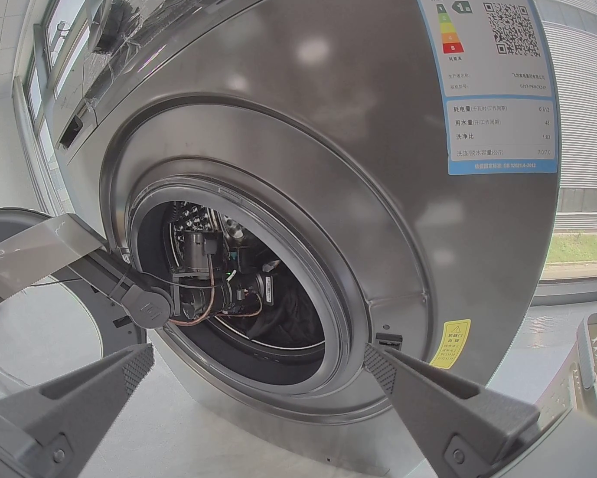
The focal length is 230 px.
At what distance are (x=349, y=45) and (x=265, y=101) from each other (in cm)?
5.5

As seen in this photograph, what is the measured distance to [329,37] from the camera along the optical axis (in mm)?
90

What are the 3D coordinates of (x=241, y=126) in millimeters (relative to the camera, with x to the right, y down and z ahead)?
(-34, -72, 131)

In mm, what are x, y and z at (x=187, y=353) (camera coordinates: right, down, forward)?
(-205, 224, 371)

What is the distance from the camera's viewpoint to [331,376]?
0.220 metres

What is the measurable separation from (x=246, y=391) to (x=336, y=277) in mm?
303

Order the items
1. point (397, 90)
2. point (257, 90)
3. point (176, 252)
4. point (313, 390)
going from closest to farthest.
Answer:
point (397, 90) → point (257, 90) → point (313, 390) → point (176, 252)

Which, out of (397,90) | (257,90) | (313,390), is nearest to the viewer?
(397,90)

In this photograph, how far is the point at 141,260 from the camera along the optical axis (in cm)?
27.8

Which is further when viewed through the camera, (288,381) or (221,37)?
(288,381)

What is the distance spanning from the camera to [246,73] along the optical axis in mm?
111

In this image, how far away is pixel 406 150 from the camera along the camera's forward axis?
0.107 metres

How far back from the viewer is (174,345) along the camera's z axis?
14.94 inches

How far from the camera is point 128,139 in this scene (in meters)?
0.173

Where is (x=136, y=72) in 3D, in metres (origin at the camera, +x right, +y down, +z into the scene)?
(-0.127, -0.140, 0.127)

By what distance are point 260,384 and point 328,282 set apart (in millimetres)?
245

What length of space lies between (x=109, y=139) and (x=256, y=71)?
0.195 metres

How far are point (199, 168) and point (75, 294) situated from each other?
1.060 feet

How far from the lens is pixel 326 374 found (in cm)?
22.3

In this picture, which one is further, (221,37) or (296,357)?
(296,357)

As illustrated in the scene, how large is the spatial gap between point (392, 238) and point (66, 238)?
30.5 cm

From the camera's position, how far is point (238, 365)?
13.20 inches

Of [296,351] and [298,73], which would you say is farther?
[296,351]
